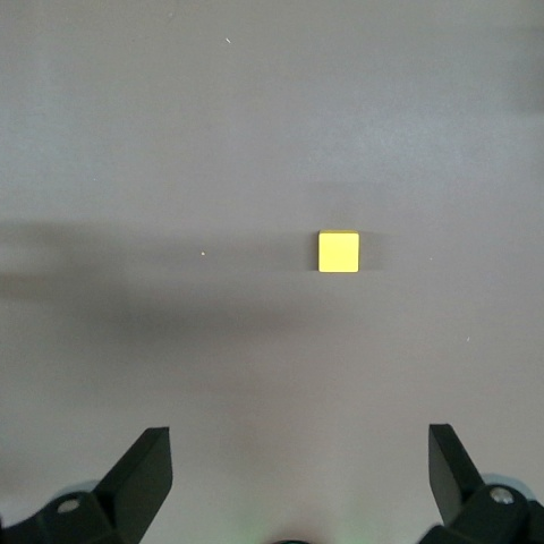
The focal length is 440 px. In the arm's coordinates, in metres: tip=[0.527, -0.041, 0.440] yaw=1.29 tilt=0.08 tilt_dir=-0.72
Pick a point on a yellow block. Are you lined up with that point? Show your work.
Yellow block: at (339, 251)
Going straight down, the gripper lands at: (327, 262)
Error right in the picture ≈ 0.015 m
Error up in the picture ≈ 0.015 m
Picture right, in the arm's axes = (cos(yaw), sin(yaw)) = (cos(1.29), sin(1.29)) = (0.277, 0.961)
Picture up, in the arm's axes = (-sin(yaw), cos(yaw)) = (-0.961, 0.277)
Move = error right * picture right + error up * picture up = 0.015 * (0.277, 0.961) + 0.015 * (-0.961, 0.277) = (-0.010, 0.019) m
Goal = tip + move = (0.527, -0.041) + (-0.010, 0.019) = (0.517, -0.022) m
Length of the move = sqrt((-0.010)^2 + 0.019^2) = 0.021 m
Lined up (within 0.02 m)? 0.021 >= 0.02, so no
